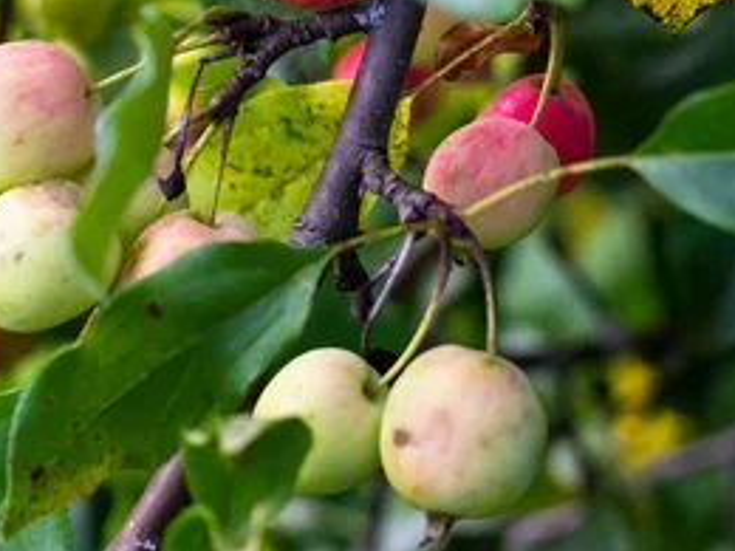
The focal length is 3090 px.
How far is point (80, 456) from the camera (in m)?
0.522
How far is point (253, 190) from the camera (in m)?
0.599
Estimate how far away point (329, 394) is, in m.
0.518
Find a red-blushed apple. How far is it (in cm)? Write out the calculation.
Position in the image: (462, 433)
Endpoints: (450, 346), (473, 515)
Size in pixels = sqrt((473 - 450)^2 + (515 - 346)^2) = 171 px
Actual size: about 2.8 cm
Depth = focal length * actual size / size in pixels = 3090 * 2.8 / 171 = 50.6 cm
